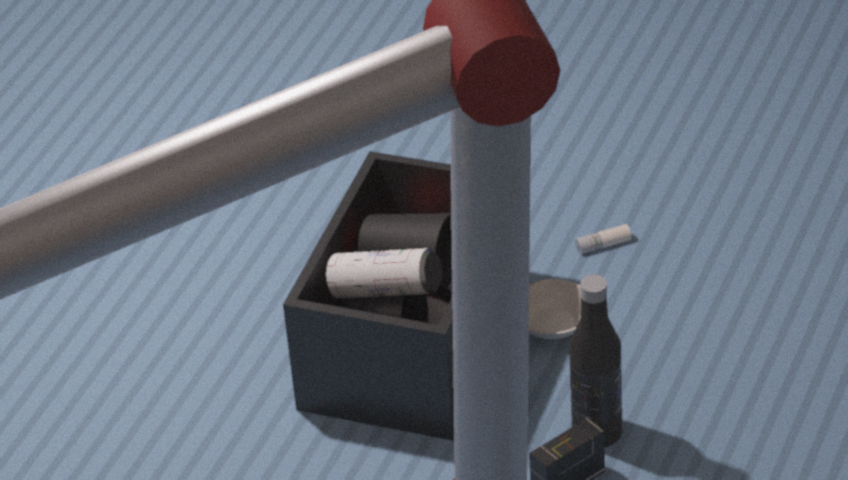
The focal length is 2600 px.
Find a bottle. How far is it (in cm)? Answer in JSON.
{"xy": [596, 363], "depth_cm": 296.7}
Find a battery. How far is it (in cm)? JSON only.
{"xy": [603, 239], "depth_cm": 331.9}
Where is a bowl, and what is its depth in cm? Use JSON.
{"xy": [554, 308], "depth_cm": 324.3}
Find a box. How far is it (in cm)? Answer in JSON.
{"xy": [570, 455], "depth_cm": 296.1}
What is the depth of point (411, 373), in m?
3.028
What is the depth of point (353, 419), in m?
3.111
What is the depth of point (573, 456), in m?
2.966
